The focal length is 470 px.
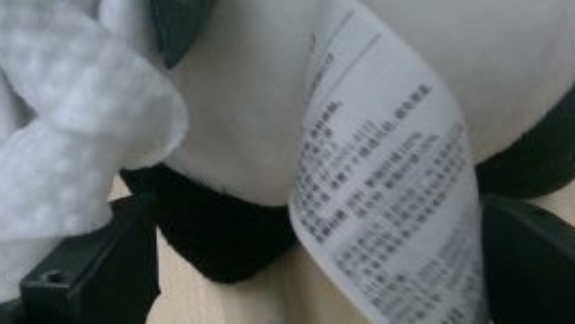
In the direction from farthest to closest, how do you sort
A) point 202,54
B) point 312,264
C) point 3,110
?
point 3,110, point 312,264, point 202,54

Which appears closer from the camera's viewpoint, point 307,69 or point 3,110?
point 307,69

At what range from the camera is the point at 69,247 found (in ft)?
0.226

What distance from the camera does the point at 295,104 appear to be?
9.1 cm

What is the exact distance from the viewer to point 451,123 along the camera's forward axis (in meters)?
0.066

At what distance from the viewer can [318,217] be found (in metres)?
0.075

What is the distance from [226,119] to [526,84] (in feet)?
0.194

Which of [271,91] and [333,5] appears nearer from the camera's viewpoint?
[333,5]

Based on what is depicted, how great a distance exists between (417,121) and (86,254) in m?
0.053

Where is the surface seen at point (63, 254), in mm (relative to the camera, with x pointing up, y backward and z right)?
(-14, -67, -33)

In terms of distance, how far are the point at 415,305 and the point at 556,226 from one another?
0.031 metres

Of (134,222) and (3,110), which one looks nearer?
(134,222)

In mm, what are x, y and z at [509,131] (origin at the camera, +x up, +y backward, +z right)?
(6, -100, 47)

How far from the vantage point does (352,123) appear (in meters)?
0.073

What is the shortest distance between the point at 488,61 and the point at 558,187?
113mm

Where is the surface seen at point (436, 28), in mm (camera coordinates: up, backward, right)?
(24, -85, 27)

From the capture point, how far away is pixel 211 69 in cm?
9.0

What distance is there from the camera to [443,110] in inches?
2.56

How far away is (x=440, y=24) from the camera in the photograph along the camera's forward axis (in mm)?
86

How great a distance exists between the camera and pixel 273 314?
0.171m

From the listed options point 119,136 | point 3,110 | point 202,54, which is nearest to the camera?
point 119,136

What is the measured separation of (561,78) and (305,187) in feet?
0.195
